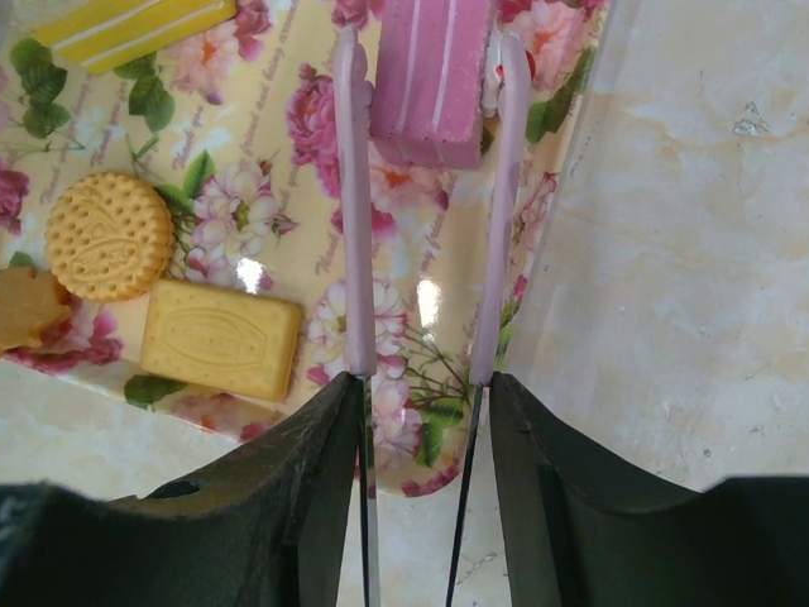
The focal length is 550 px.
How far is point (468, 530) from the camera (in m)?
0.189
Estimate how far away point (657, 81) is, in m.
0.189
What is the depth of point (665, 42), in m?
0.189
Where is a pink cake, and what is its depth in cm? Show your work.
Location: (436, 30)
Endpoints: (375, 74), (481, 86)
Size in pixels = √((481 − 375)² + (86 − 74)²) = 107 px
Real size ≈ 3.3 cm
Depth = focal length × real size ÷ size in pixels = 550 × 3.3 ÷ 107 = 17.0 cm
